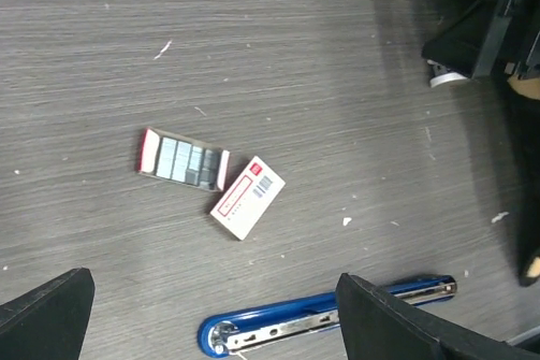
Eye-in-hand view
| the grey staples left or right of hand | left |
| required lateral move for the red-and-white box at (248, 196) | right |
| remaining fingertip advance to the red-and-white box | 0.18m |
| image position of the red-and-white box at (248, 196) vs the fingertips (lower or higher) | higher |
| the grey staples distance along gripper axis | 0.19m |
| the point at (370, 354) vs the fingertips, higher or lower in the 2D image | lower |
